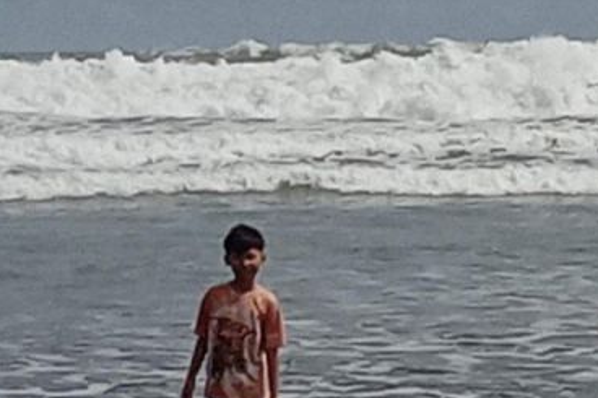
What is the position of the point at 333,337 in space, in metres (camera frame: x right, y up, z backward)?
(0.21, -0.82, -24.71)

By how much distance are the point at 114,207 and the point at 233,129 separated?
1016 cm

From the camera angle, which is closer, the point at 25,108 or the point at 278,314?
the point at 278,314

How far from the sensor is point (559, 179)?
40144mm

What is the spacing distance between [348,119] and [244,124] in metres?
1.38

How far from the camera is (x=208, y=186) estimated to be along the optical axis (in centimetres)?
4062

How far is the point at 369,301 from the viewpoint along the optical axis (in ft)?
88.3

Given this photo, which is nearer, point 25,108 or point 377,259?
point 377,259

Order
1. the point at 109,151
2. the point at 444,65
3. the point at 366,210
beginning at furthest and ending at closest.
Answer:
the point at 444,65, the point at 109,151, the point at 366,210

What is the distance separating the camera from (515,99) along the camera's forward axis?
5099 cm

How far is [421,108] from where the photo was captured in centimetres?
5032

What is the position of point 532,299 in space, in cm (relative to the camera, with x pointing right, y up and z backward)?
(152, -66, -2719)

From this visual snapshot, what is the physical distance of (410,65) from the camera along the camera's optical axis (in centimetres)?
5370

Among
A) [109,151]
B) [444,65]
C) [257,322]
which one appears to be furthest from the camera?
[444,65]

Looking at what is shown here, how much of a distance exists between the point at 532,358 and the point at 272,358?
7.27m

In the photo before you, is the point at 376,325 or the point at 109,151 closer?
the point at 376,325

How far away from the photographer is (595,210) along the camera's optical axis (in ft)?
120

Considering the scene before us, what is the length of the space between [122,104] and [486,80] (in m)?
4.62

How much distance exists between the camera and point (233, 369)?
16.4m

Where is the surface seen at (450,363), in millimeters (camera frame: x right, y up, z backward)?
(850, -919, -23379)

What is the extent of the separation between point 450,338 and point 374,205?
42.5 ft

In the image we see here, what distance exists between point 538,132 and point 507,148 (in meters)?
1.77

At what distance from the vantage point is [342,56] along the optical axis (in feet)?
190
